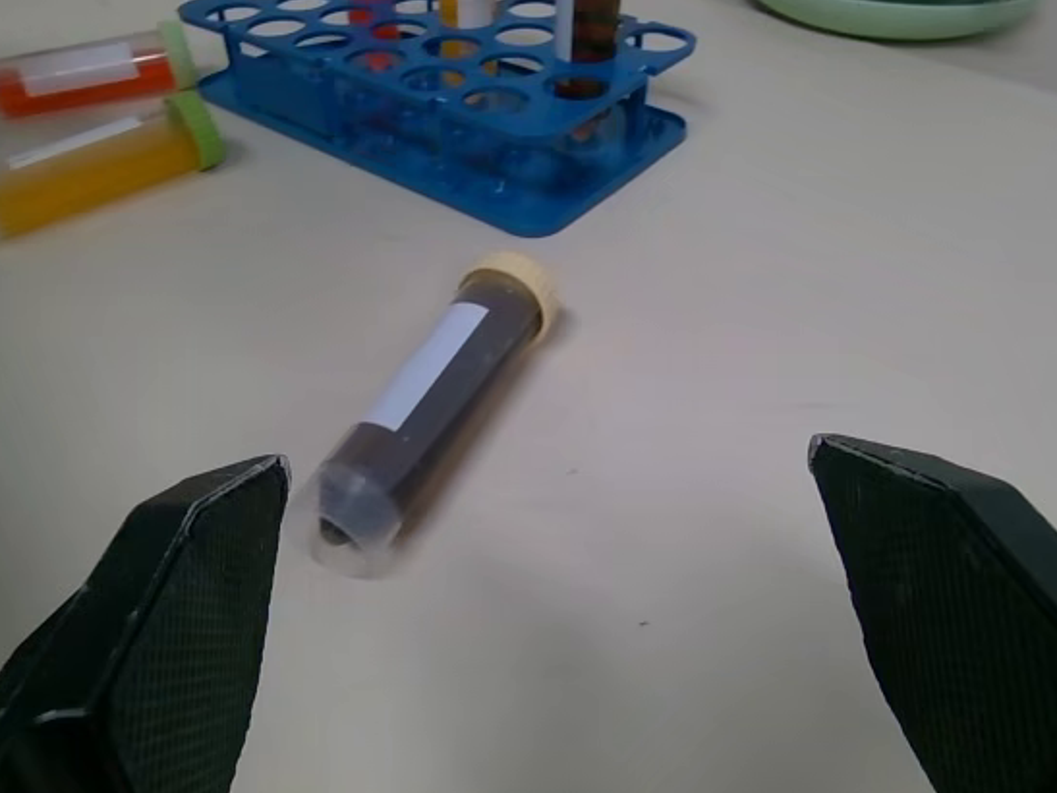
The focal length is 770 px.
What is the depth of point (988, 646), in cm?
6.7
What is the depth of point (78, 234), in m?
0.32
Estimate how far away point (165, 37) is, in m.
0.41
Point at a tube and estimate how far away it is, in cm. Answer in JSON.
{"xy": [370, 488], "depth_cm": 19.1}
